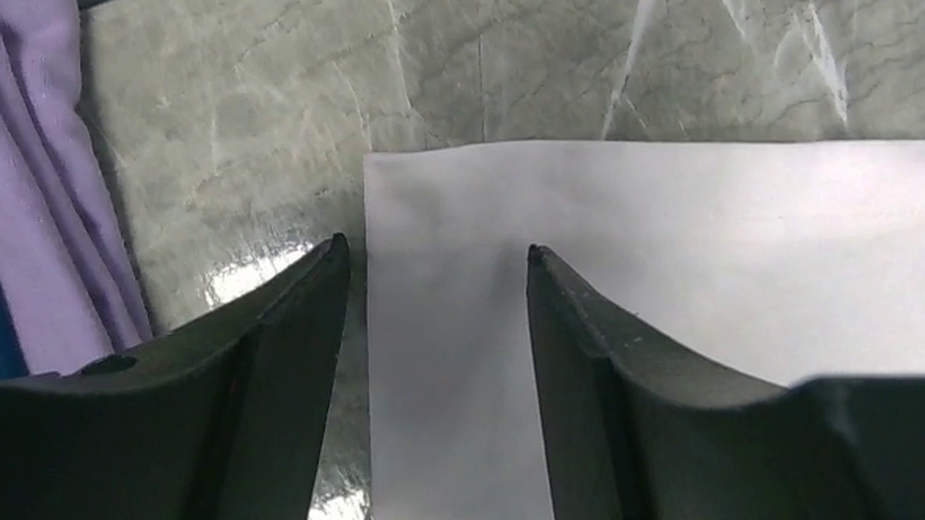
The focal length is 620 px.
end effector tip to the purple cloth at (x=35, y=198) distance	89 mm
lateral correction for the white cloth at (x=793, y=261)	right
TCP to the white cloth at (x=793, y=261) along tool axis	6 mm
